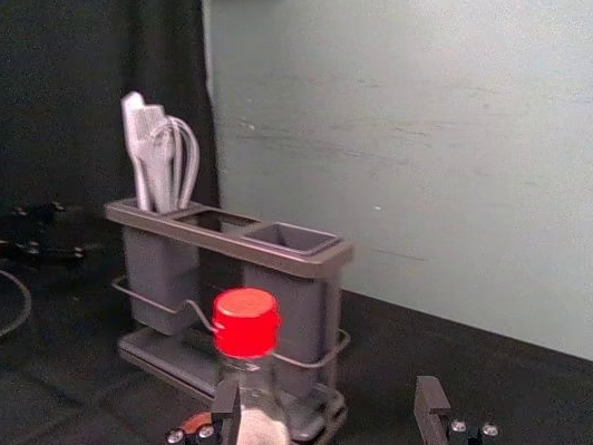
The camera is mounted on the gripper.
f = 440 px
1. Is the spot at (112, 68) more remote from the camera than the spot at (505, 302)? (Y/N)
Y.
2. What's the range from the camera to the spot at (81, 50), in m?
It's roughly 0.878 m from the lens.
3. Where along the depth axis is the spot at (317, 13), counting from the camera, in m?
About 0.854 m.
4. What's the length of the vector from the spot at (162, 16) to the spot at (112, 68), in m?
The distance is about 0.159 m.
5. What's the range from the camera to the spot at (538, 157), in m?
I'd say 0.703 m.
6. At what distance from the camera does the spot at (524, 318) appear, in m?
That's 0.773 m.
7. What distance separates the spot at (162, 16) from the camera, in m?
About 0.952 m from the camera.
